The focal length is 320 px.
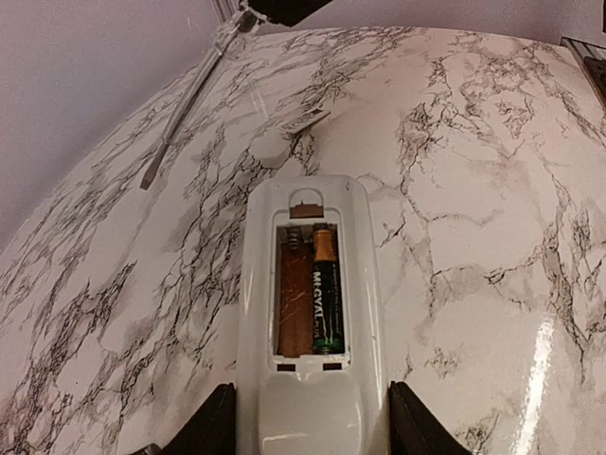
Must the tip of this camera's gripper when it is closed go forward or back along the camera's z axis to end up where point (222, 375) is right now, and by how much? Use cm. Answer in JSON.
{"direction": "forward", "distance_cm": 7.1}

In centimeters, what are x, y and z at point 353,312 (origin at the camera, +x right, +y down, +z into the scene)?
(1.4, 2.4, 9.8)

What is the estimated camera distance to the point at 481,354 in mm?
139

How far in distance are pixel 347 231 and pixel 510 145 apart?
0.681 ft

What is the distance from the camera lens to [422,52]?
0.381 m

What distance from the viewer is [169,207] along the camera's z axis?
275mm

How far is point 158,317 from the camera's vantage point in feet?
0.653

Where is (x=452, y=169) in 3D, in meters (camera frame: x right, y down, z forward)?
(0.110, -0.050, 0.225)

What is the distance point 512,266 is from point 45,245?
46.3 cm

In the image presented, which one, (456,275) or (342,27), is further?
(342,27)

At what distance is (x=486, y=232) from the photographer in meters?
0.183

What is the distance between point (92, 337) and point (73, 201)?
241 mm

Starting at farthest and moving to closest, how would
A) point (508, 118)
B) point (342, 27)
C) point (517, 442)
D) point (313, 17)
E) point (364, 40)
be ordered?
1. point (313, 17)
2. point (342, 27)
3. point (364, 40)
4. point (508, 118)
5. point (517, 442)

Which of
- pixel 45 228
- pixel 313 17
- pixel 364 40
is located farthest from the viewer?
pixel 313 17

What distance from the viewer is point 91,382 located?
0.174m

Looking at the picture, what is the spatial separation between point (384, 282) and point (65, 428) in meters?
0.245

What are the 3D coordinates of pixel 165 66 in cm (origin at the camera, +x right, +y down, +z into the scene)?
(-30.0, -34.9, 56.0)

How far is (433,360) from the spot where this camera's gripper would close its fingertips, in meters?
0.081

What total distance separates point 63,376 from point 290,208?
22.7cm

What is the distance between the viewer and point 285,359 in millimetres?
90

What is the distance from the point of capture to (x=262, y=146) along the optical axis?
29.9 centimetres

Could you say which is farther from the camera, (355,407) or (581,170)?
(581,170)

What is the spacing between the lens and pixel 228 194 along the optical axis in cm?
26.3

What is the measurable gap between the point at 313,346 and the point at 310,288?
2.1 centimetres

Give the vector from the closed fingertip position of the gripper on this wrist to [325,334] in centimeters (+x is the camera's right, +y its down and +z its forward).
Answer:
(0.4, -2.2, 0.3)

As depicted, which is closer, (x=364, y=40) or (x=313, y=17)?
(x=364, y=40)

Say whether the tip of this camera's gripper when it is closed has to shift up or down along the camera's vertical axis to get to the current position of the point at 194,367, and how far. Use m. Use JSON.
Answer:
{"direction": "down", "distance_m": 0.026}
